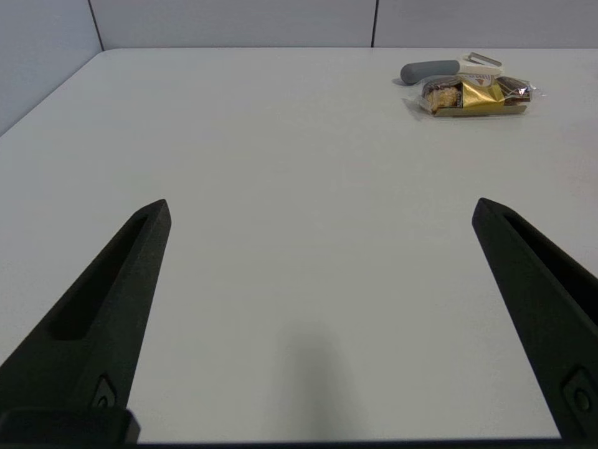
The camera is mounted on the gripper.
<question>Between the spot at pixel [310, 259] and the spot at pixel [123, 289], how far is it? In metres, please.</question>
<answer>Close to 0.181 metres.</answer>
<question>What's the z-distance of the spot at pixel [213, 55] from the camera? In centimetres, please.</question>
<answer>Looks like 56.4 centimetres.</answer>
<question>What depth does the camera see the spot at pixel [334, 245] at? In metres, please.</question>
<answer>About 0.269 metres from the camera.</answer>
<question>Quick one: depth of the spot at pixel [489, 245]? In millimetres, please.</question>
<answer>About 114 millimetres.</answer>
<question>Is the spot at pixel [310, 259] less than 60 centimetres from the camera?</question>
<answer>Yes.</answer>
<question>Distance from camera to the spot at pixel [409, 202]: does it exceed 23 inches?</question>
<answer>No.</answer>
